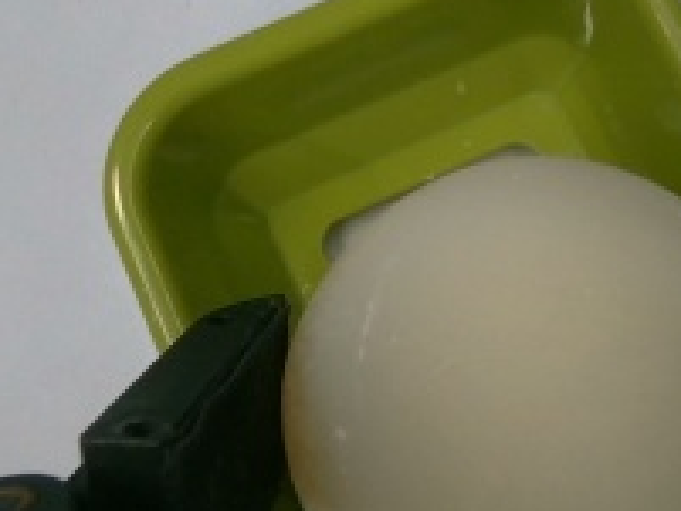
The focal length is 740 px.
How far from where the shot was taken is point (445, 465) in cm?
7.2

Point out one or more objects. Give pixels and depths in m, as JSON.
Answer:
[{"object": "little tray", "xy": [191, 164], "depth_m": 0.124}, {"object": "ball", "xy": [540, 421], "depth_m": 0.070}]

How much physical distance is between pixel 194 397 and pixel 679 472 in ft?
0.155

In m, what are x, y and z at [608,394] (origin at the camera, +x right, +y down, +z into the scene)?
(0.027, 0.014, 0.069)

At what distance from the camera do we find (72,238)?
15.6cm

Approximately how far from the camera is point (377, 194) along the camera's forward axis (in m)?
0.135

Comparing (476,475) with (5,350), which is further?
(5,350)

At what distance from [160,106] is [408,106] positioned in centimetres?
4.1

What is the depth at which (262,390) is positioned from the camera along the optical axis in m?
0.081

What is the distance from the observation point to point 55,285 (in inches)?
6.08

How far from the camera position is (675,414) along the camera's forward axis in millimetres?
69

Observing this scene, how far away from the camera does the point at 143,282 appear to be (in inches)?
4.44

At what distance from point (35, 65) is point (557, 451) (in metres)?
0.140

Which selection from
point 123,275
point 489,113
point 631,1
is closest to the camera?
point 631,1

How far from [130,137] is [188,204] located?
0.014 m

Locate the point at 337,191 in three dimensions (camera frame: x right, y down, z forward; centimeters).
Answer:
(0.0, -1.2, 13.6)

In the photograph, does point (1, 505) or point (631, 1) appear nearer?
point (1, 505)

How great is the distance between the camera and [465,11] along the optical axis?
0.387 feet
